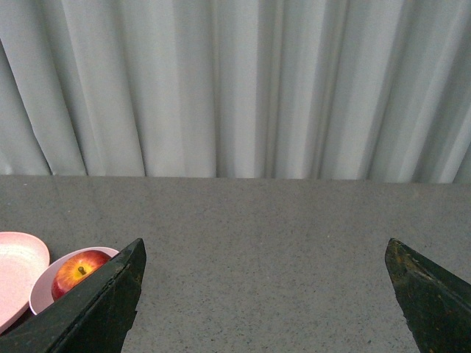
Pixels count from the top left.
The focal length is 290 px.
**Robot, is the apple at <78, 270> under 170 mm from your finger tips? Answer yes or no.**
No

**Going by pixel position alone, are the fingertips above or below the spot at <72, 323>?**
Above

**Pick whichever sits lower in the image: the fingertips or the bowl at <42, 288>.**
The bowl at <42, 288>

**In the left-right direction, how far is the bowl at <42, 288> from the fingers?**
Left by 27.2 cm

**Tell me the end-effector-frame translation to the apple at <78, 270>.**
Left by 20.4 cm, down by 20.8 cm and forward by 18.0 cm

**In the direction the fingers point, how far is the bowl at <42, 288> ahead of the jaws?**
19.1 cm

